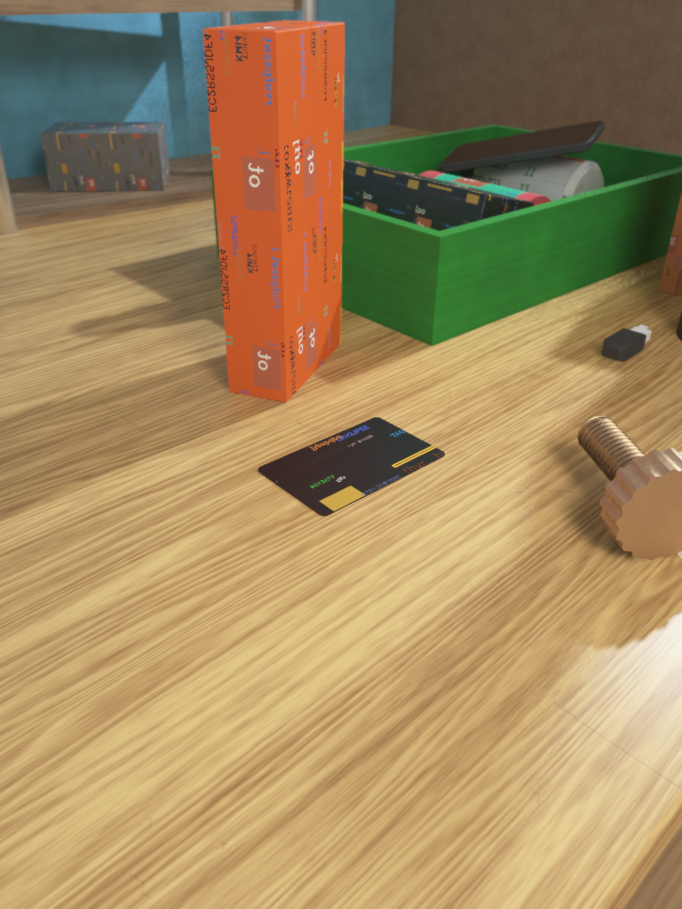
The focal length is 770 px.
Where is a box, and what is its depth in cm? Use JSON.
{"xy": [106, 156], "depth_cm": 83.0}
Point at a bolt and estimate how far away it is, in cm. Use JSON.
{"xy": [637, 490], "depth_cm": 31.4}
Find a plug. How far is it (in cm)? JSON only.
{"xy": [625, 343], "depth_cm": 50.8}
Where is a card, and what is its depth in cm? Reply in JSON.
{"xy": [350, 465], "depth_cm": 39.8}
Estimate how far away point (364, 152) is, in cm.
74.7
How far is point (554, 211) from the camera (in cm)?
56.3
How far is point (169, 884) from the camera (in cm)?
21.4
